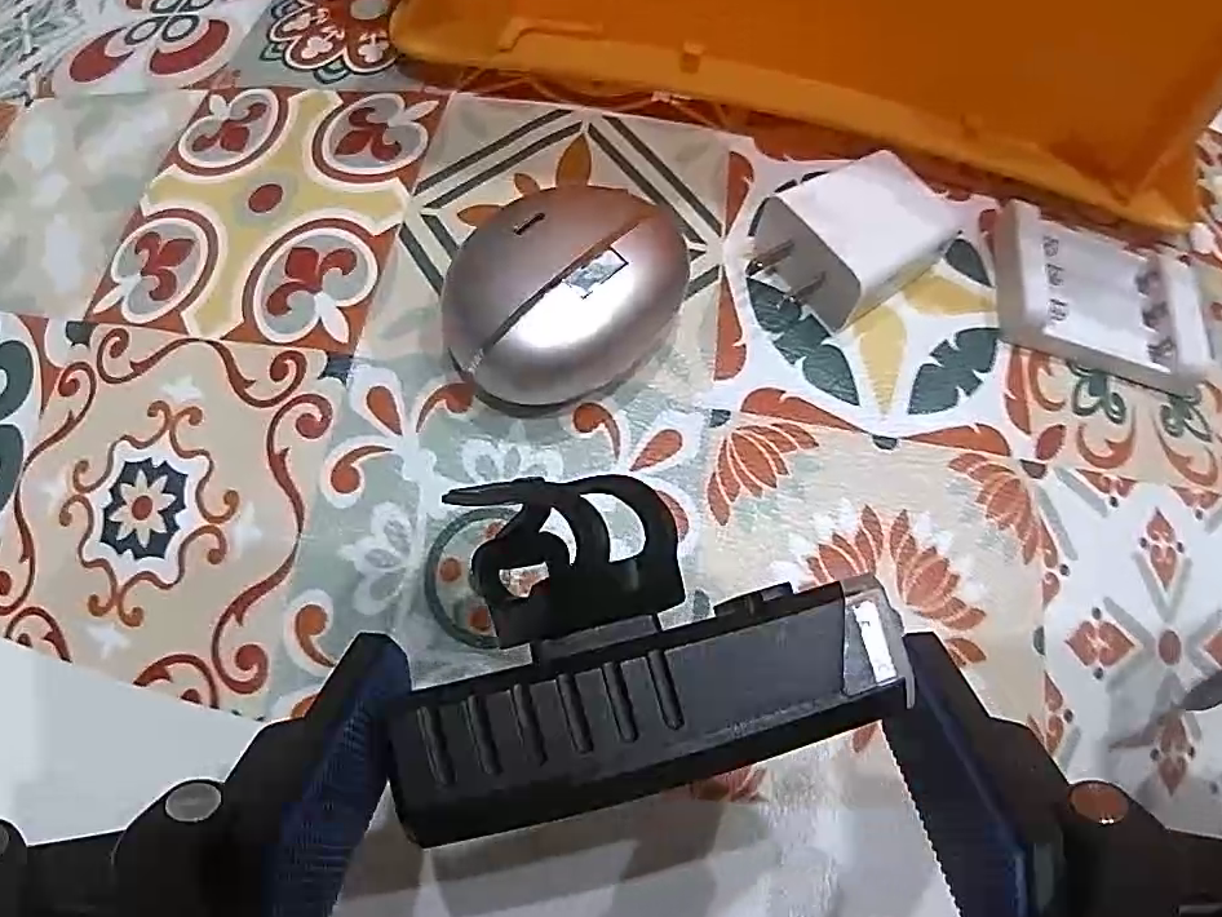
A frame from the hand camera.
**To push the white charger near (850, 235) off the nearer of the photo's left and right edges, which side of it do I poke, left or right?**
left

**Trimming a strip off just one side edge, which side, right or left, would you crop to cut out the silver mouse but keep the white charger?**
left

